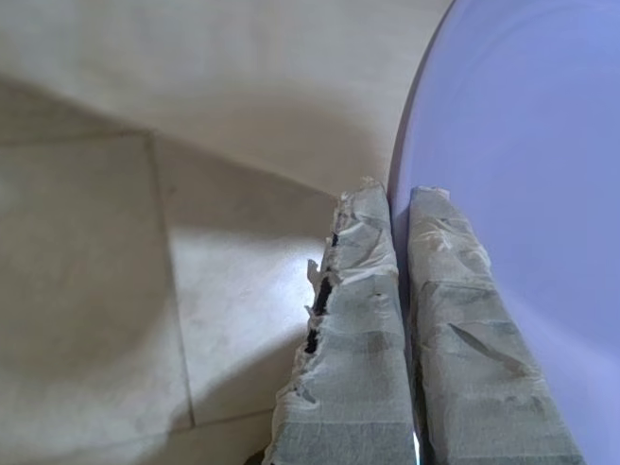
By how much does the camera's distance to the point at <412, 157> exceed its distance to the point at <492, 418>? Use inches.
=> 2.3in more distance.
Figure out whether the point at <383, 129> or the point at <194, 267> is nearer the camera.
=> That would be the point at <383, 129>.
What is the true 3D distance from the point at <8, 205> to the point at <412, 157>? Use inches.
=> Estimated: 23.8in.
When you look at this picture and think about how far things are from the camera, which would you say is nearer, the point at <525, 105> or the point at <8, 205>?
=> Going with the point at <525, 105>.
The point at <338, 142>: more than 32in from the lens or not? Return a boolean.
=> false
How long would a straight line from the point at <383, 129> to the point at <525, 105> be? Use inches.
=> Straight line: 9.4in.
